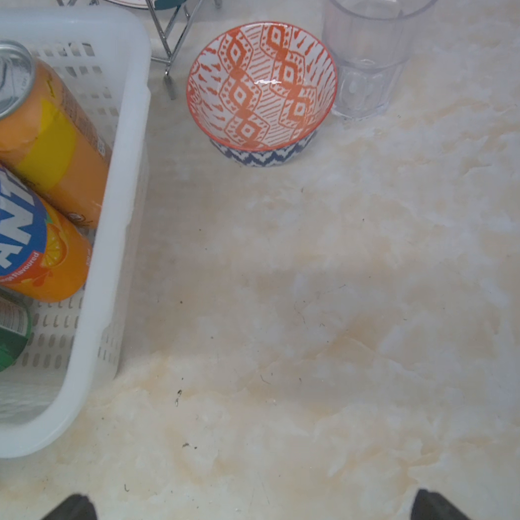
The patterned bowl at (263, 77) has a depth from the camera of 11.7 inches.
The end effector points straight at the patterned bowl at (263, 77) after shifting 0.1 inches to the right and 4.9 inches up.
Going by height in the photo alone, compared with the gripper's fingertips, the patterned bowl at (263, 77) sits higher.
